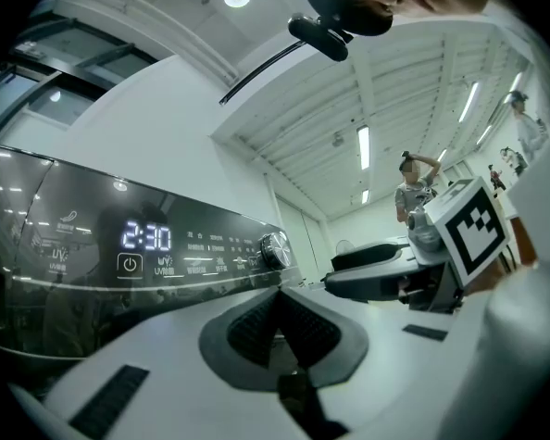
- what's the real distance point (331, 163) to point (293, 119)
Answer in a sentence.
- The straight-line distance between point (331, 163) and point (293, 119) is 1.46 m.
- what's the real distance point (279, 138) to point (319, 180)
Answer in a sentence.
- The straight-line distance between point (279, 138) and point (319, 180) is 1.72 m.
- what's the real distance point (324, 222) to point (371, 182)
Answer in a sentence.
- The straight-line distance between point (324, 222) and point (371, 182) is 2.08 m.
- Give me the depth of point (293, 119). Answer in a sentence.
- From the lens, point (293, 119) is about 1.73 m away.
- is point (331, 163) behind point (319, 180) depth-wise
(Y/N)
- N
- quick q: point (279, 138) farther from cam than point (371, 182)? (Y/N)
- N
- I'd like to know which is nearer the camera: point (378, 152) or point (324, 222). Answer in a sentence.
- Looking at point (378, 152) and point (324, 222), the camera sits closer to point (378, 152).
